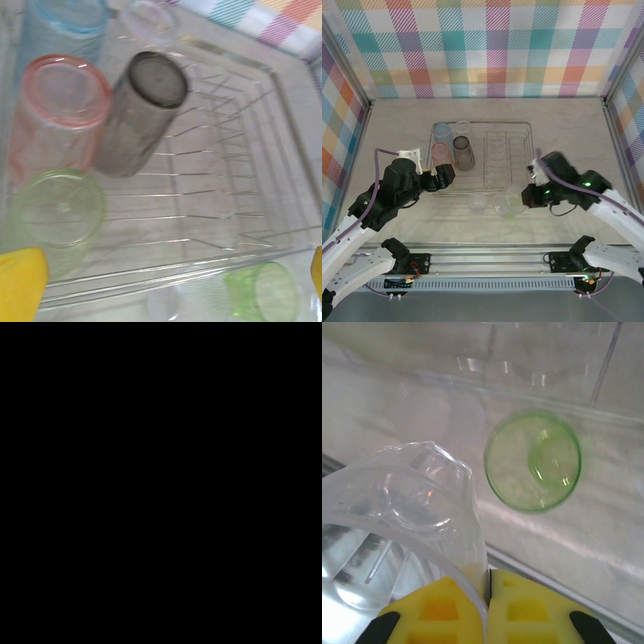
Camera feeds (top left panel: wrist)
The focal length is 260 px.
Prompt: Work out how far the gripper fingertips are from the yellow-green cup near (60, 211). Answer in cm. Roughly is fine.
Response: Around 11cm to the yellow-green cup near (60, 211).

